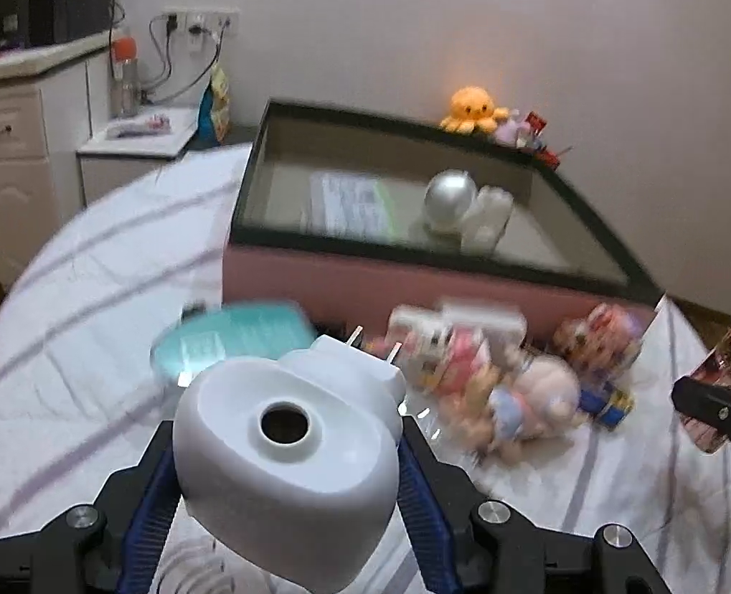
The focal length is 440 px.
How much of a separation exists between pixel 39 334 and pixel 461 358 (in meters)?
0.214

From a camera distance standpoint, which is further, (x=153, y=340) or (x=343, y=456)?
(x=153, y=340)

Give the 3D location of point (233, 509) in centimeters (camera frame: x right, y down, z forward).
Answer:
(-2.5, 4.3, 7.9)

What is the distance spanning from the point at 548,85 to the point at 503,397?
1.508m

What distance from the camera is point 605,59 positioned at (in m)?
1.269

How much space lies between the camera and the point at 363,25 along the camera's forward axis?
119.5cm

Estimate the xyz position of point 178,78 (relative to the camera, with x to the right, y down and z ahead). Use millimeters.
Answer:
(-576, -724, 1220)

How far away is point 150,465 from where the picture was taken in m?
0.083

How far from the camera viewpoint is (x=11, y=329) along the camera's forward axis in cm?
18.2

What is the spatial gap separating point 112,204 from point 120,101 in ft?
3.713

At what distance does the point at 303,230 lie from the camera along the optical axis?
204 mm

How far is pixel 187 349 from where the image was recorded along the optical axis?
0.544 feet

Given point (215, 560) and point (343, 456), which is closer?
point (343, 456)

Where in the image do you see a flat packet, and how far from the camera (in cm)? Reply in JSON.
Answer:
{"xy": [349, 199], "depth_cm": 28.9}

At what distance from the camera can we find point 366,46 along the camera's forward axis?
1.241 m

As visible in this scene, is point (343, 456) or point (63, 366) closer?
point (343, 456)

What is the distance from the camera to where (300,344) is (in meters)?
0.183

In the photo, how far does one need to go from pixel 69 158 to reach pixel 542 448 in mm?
1219
